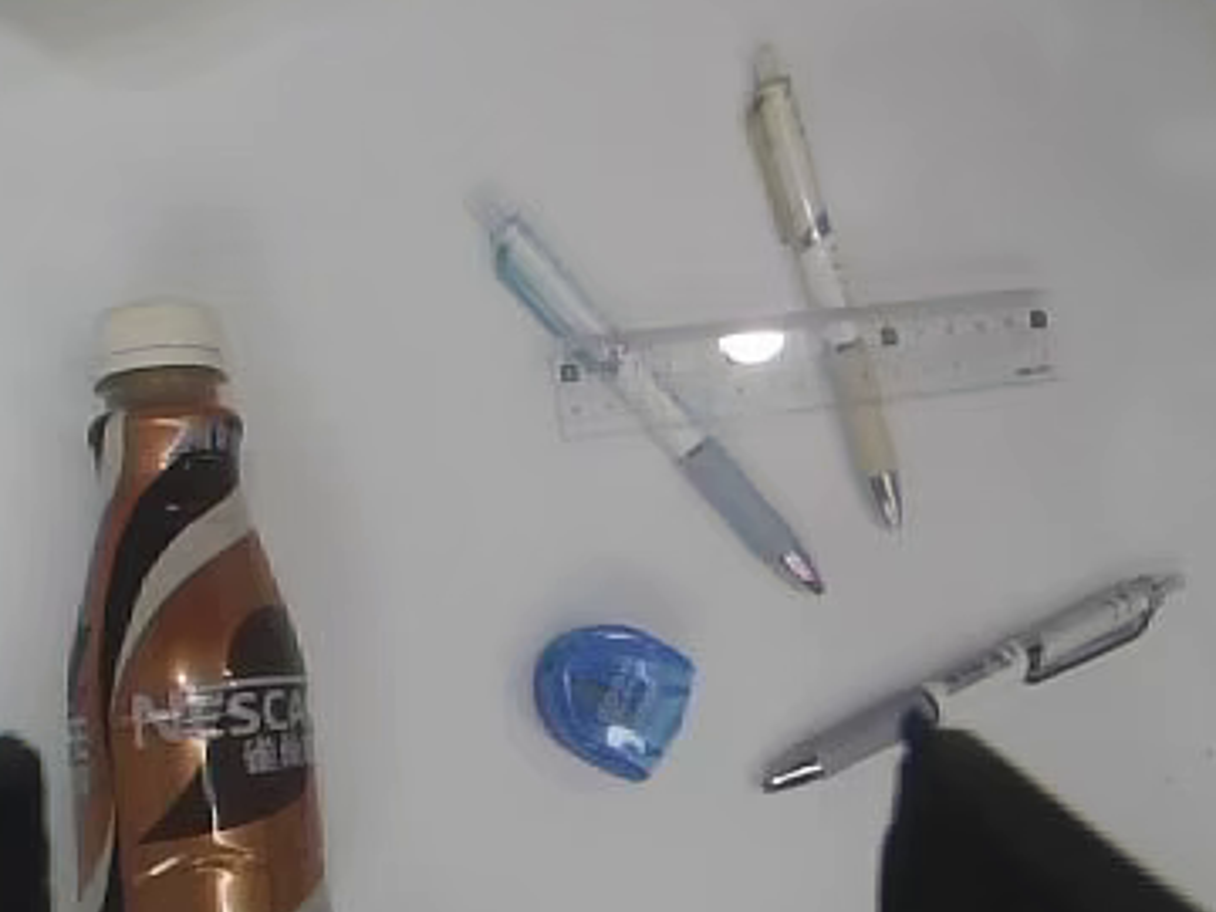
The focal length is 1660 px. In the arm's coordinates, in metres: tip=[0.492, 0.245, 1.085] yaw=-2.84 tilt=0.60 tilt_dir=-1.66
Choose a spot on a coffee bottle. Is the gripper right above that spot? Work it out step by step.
Coffee bottle: at (190, 677)
Where the gripper would land: (150, 761)
Offset right in the picture ≈ 0.008 m
Offset up in the picture ≈ 0.019 m
Picture right, in the arm's axes = (cos(yaw), sin(yaw)) = (cos(-2.84), sin(-2.84)) = (-0.955, -0.297)
Picture up, in the arm's axes = (-sin(yaw), cos(yaw)) = (0.297, -0.955)
Move = offset right × picture right + offset up × picture up = 0.008 × (-0.955, -0.297) + 0.019 × (0.297, -0.955) = (-0.002, -0.021) m
Target = tip + move = (0.492, 0.245) + (-0.002, -0.021) = (0.490, 0.224) m
Distance to move = √((-0.002)² + (-0.021)²) = 0.021 m
Lined up (within 0.02 m)? 0.021 ≥ 0.02, so no
